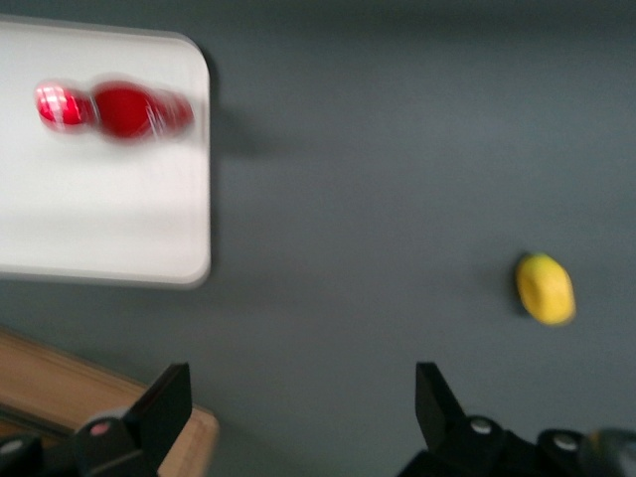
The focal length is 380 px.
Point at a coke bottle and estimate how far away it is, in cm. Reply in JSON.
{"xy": [115, 108], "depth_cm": 28.9}
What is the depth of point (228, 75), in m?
0.404
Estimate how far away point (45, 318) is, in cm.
47.2
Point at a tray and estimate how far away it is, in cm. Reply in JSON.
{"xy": [100, 219], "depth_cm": 43.9}
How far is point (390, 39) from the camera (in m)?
0.400
